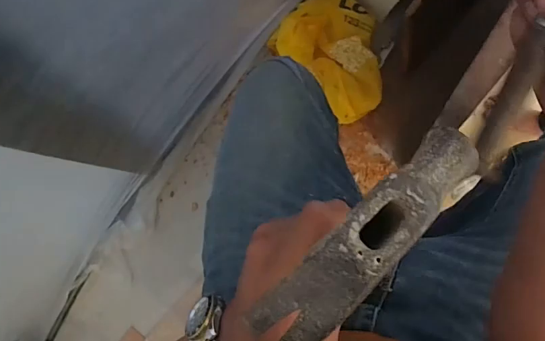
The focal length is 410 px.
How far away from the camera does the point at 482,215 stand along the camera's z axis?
0.480 metres

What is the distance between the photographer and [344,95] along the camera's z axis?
1024 millimetres

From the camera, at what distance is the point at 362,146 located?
1.046 metres

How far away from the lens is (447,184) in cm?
14.8

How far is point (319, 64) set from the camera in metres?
1.025

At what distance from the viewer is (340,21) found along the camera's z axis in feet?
3.389

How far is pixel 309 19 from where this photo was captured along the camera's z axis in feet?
3.274

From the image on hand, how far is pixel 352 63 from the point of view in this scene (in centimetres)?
100.6

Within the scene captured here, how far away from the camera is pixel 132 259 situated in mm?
1001
